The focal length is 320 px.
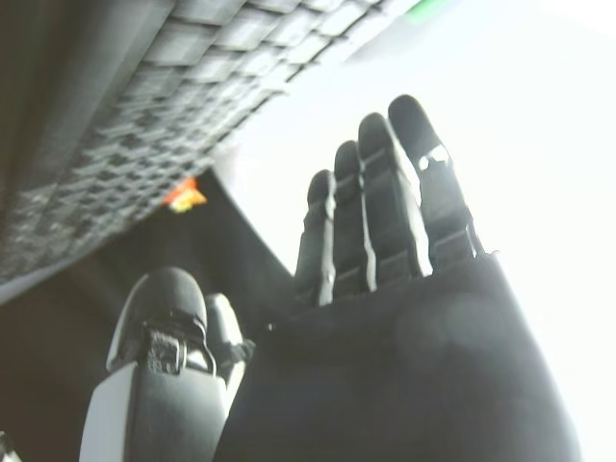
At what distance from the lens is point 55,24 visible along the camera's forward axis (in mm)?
71

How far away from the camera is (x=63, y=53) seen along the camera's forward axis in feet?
0.25

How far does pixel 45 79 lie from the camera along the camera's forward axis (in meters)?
0.09

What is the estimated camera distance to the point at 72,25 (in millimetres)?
71
